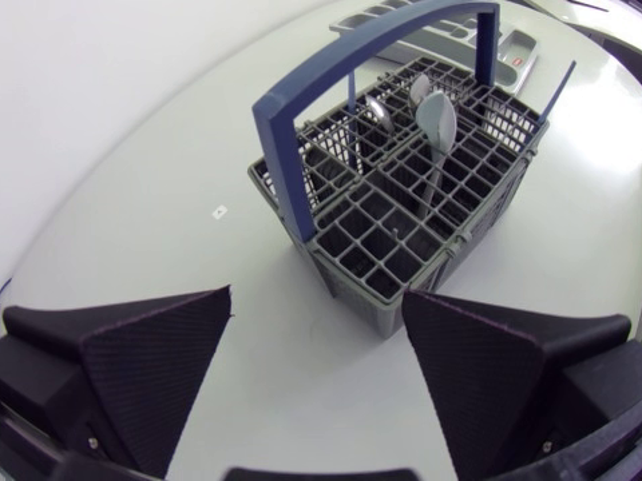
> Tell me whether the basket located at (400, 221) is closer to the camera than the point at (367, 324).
yes
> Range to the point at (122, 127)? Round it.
approximately 51 cm
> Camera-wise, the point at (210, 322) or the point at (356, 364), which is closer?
the point at (210, 322)
